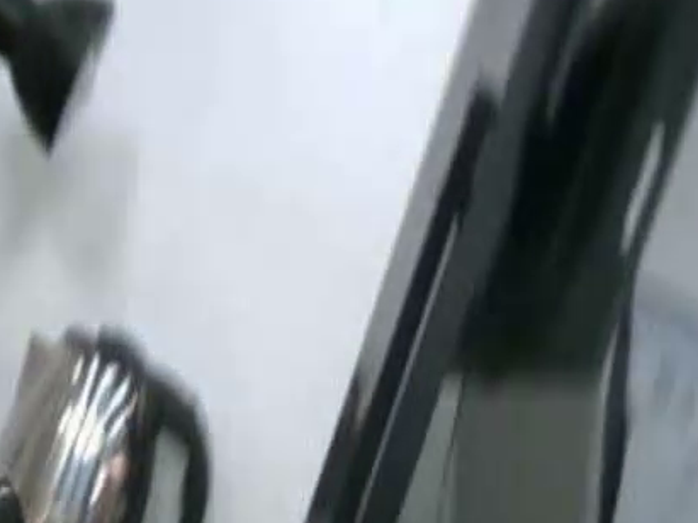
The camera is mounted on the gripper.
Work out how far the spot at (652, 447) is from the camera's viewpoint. 283.5 centimetres
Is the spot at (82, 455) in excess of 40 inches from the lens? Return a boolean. False
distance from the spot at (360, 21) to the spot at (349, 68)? 4.0 centimetres
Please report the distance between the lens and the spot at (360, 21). 90.9 centimetres
